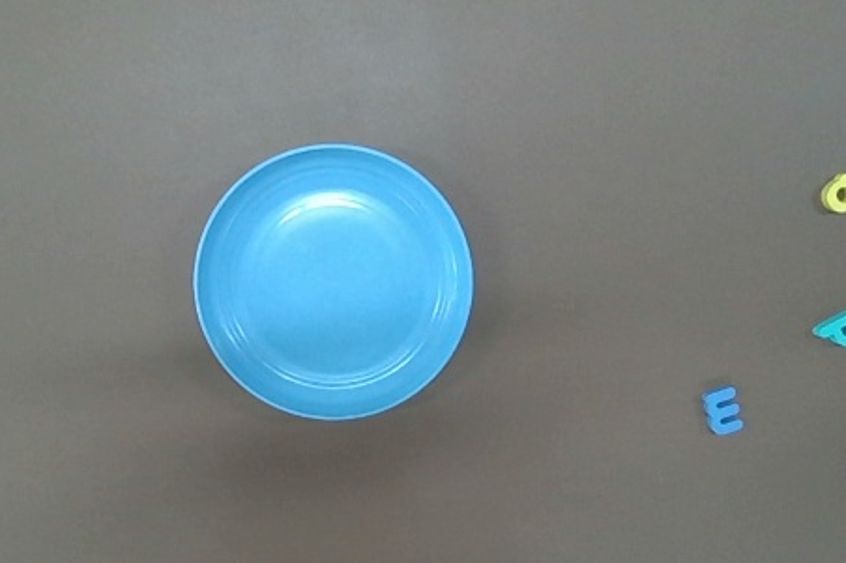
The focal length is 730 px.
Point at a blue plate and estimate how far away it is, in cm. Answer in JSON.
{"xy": [332, 274], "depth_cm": 53.3}
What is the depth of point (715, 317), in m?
0.549
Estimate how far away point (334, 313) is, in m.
0.538
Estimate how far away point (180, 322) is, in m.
0.541
